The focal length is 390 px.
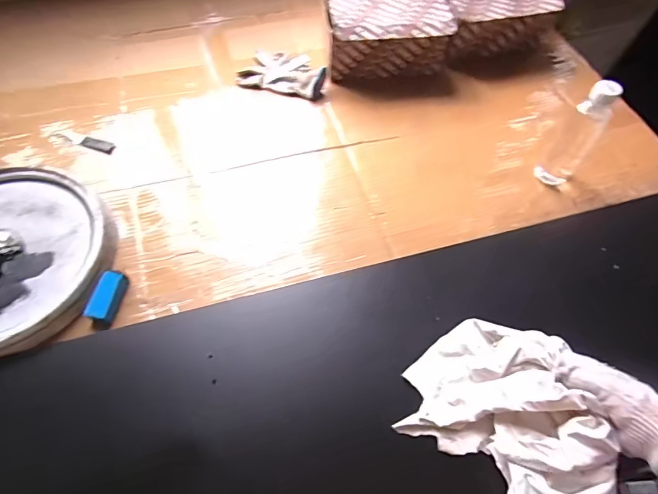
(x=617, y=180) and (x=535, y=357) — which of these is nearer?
(x=535, y=357)

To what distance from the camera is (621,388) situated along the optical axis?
41.6cm

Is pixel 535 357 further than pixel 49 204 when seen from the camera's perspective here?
No

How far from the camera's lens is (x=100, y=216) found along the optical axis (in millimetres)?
579

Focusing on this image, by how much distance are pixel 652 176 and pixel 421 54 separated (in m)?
0.486

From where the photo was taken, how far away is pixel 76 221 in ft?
1.918

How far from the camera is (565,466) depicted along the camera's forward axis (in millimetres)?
405

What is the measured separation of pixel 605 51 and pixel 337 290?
1.301 m

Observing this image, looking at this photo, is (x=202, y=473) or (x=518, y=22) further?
(x=518, y=22)

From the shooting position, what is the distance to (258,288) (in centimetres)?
57.4

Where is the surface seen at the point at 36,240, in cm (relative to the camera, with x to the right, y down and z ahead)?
(-42.1, -0.9, 56.4)

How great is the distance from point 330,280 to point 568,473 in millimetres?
401

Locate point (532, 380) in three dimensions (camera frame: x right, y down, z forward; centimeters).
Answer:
(23.6, 15.5, 45.4)

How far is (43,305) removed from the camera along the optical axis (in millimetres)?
508

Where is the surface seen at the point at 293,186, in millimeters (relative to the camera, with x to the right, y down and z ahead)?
(-63, -105, 684)

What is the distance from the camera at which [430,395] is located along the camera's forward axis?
1.611 ft

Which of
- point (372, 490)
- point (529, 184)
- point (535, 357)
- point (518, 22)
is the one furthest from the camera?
point (518, 22)

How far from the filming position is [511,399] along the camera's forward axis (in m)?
0.443

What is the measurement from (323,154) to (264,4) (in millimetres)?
475

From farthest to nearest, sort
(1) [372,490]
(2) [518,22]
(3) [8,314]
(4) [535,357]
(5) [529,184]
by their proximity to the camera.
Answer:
(2) [518,22] > (5) [529,184] > (1) [372,490] > (3) [8,314] > (4) [535,357]

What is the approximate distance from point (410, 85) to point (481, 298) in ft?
1.602

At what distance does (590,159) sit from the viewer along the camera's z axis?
29.94 inches

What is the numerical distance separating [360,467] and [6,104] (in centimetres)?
90.0
